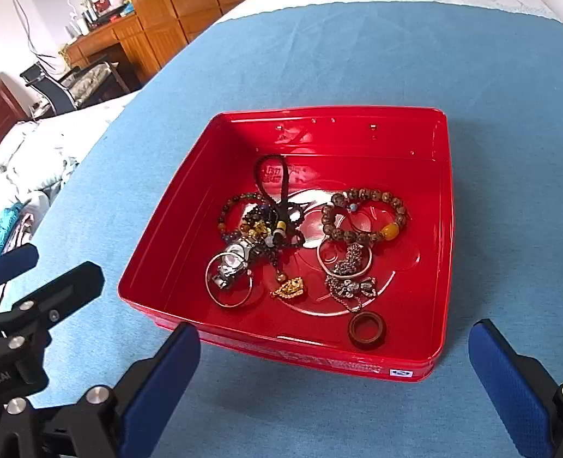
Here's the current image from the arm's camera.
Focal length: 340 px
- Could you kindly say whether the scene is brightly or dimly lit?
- Brightly lit
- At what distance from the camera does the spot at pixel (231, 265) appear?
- Approximately 28.8 cm
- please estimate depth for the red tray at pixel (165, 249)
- Approximately 30.0 cm
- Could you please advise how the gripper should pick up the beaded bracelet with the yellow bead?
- Gently, by the beads, avoiding tangles
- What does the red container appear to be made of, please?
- Shiny plastic, it seems
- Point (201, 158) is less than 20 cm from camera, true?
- Nope
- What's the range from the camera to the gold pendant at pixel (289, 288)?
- Approximately 27.0 cm
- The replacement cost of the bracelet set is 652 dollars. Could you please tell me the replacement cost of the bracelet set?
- 652 dollars
